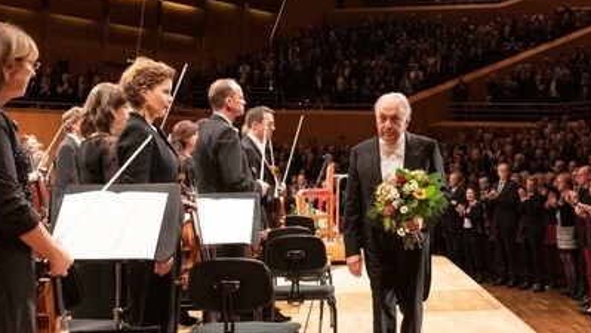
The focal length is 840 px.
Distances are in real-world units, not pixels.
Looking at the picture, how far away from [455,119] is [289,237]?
13.0 m

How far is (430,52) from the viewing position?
18.8 meters

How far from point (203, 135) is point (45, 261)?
6.97 feet

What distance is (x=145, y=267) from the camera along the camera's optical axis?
136 inches

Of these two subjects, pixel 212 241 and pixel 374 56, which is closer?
pixel 212 241

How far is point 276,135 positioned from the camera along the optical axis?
17351 millimetres

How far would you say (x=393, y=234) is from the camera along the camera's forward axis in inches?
170

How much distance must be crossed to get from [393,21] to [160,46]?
223 inches

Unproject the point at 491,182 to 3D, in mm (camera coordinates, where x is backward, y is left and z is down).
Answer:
(-13323, -3144, 273)

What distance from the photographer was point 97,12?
1888 centimetres

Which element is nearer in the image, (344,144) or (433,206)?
(433,206)

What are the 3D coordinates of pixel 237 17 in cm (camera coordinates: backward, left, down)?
(-2090, 141, -370)

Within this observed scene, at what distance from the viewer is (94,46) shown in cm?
1899

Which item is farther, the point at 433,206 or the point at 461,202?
the point at 461,202

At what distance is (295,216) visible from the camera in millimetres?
7132

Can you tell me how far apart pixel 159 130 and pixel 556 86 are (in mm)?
13744

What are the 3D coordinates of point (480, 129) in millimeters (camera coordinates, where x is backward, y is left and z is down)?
(-16231, -3633, -717)

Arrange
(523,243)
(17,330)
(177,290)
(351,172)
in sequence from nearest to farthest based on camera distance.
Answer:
1. (17,330)
2. (177,290)
3. (351,172)
4. (523,243)

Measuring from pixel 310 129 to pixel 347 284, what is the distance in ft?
30.3

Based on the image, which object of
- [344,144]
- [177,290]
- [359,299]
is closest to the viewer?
[177,290]

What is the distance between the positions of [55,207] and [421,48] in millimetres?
15410

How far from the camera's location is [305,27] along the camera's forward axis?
21.7 m

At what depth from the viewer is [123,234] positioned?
9.40ft
